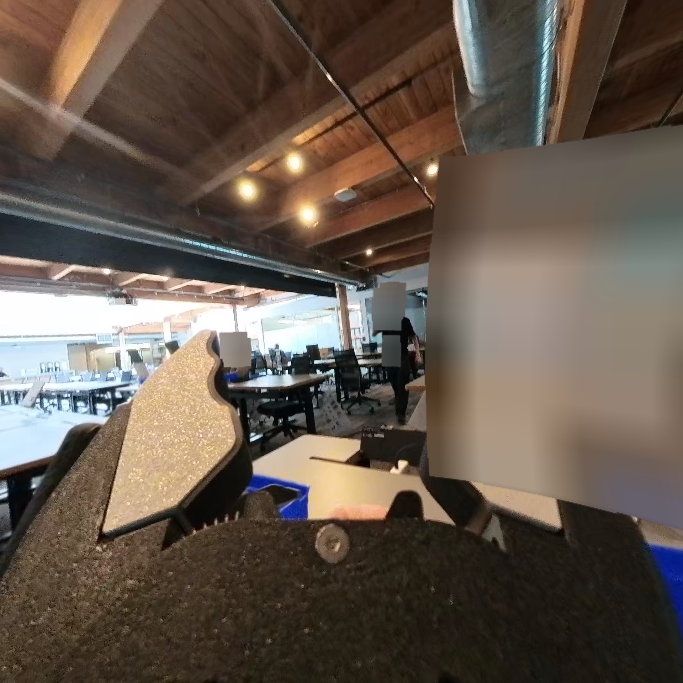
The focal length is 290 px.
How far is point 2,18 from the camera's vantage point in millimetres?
1870

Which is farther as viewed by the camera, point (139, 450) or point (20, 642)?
point (139, 450)

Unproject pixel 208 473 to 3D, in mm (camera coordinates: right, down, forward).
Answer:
(-30, 30, 64)

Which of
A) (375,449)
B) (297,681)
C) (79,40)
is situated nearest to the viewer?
(297,681)

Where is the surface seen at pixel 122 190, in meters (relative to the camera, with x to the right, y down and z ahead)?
(-2.624, -1.809, 3.440)

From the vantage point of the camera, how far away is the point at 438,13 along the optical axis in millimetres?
1867

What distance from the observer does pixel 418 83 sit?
270.0 centimetres

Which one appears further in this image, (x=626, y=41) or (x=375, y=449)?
(x=626, y=41)

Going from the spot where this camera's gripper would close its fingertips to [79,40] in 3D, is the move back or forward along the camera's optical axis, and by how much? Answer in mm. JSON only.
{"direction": "forward", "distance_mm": 1730}

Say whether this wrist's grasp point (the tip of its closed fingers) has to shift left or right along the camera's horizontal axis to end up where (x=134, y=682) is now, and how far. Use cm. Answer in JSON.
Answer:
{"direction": "left", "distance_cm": 2.5}

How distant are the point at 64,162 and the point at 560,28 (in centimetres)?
466.6

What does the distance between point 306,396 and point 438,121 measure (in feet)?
10.587

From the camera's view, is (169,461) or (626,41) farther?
(626,41)

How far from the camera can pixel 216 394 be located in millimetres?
87

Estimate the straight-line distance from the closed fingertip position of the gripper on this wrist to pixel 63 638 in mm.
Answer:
121

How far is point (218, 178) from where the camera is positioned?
3.213 m

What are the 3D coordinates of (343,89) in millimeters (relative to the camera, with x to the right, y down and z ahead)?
(16, -1767, 2007)

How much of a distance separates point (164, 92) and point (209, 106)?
364 millimetres

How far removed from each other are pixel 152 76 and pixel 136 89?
0.753 feet

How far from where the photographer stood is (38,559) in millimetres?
51

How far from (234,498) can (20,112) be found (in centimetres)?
409.6

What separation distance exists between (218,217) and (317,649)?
5.271 metres

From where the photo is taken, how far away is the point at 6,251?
9.896ft

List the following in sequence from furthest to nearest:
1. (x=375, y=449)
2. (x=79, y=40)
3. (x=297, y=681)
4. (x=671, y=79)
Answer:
(x=671, y=79), (x=79, y=40), (x=375, y=449), (x=297, y=681)

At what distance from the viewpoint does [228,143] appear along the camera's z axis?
9.952 feet

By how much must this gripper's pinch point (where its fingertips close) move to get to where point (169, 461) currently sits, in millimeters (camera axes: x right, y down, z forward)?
(-38, 36, -77)

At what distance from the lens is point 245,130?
2.886m
